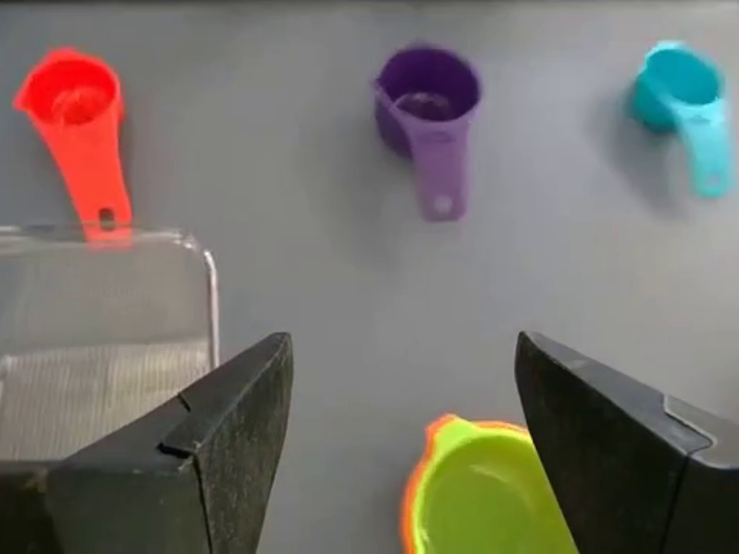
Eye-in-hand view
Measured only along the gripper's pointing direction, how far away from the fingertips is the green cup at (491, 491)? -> Only counting the approach direction, the green cup at (491, 491) is forward of the fingertip plane by 4.2 in.
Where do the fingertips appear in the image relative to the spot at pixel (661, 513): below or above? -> In the image, the fingertips are above the spot at pixel (661, 513).
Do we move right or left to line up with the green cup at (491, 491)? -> To grasp the green cup at (491, 491), the jaws have to slide right.
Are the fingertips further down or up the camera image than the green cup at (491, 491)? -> The fingertips are further up in the camera image.
